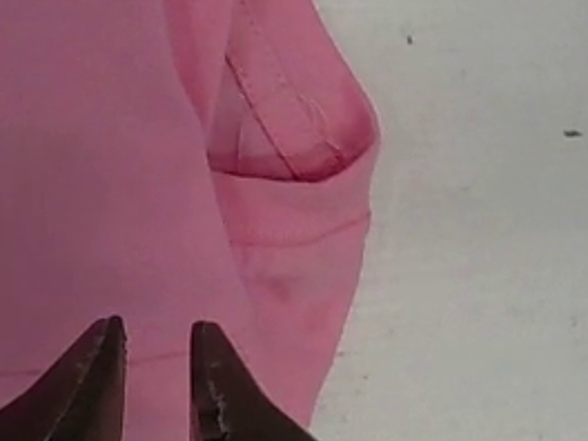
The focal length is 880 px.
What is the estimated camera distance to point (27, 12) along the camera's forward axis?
183 millimetres

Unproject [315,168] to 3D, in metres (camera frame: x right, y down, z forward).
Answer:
(0.005, -0.013, 0.217)

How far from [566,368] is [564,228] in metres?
0.04

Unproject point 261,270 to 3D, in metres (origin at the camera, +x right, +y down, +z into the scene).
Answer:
(-0.008, 0.013, 0.219)

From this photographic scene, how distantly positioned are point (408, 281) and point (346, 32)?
0.07 meters

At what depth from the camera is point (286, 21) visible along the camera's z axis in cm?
20.7

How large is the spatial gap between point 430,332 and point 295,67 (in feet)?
0.26

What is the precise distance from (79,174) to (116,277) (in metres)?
0.02

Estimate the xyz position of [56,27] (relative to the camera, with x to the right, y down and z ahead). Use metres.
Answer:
(-0.051, -0.042, 0.185)

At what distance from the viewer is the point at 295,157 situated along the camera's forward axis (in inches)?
8.45

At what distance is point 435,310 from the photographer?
236 millimetres

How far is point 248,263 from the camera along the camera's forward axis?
218 mm

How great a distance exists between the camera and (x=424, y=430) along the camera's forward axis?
0.24m

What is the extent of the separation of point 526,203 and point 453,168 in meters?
0.02

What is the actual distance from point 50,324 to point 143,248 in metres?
0.03

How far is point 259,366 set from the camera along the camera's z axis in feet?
0.74

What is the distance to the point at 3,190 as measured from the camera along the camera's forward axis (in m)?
0.18

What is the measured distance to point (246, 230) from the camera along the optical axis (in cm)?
21.5
